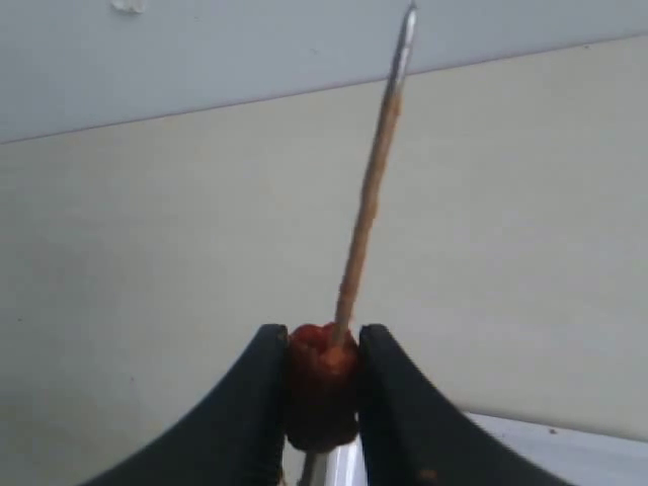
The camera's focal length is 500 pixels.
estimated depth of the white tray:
239 mm.
